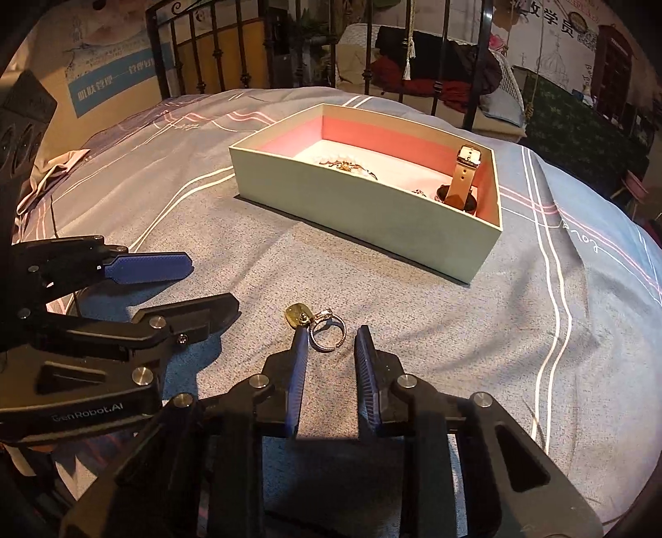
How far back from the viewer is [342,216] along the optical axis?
0.166 m

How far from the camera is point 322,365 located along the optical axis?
11.5 cm

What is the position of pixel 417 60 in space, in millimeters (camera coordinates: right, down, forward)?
(469, -1112, 968)

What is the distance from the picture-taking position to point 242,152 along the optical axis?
6.68 inches

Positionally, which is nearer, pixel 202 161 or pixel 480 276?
pixel 480 276

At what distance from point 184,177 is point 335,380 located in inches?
9.25

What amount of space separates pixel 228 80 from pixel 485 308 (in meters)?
1.064

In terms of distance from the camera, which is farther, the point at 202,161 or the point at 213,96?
the point at 213,96

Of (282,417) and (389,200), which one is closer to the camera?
(282,417)

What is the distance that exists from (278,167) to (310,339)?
4.51 inches

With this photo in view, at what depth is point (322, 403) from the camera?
0.103m

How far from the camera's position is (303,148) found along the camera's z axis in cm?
26.4

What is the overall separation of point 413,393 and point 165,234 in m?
0.196

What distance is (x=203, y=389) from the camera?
101 mm

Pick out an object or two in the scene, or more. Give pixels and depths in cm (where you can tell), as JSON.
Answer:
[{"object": "open box", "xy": [372, 215], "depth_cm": 15.3}, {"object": "silver ring", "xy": [327, 333]}, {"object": "bedspread", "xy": [414, 331], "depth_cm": 12.6}, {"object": "watch", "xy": [461, 178], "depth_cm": 17.3}]

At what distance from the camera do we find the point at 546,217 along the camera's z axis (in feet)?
0.658

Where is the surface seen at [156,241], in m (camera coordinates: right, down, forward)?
(-0.135, -0.021, 0.165)

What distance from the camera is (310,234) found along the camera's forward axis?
0.175 meters
